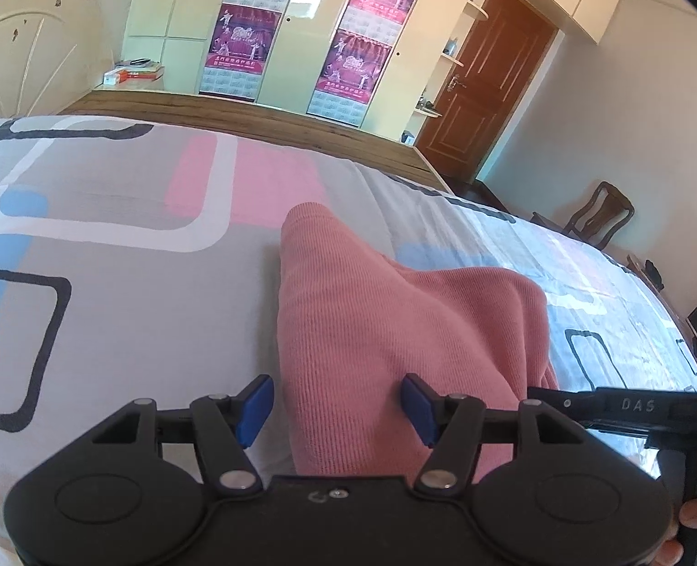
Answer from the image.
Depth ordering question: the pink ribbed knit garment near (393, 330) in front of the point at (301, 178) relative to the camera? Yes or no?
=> Yes
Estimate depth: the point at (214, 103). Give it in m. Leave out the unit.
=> 1.503
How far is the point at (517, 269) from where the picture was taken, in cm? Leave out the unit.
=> 40.4
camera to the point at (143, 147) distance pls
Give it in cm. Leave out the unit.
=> 30.5
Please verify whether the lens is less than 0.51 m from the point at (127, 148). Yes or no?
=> Yes
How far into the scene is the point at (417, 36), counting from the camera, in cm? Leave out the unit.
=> 186.0
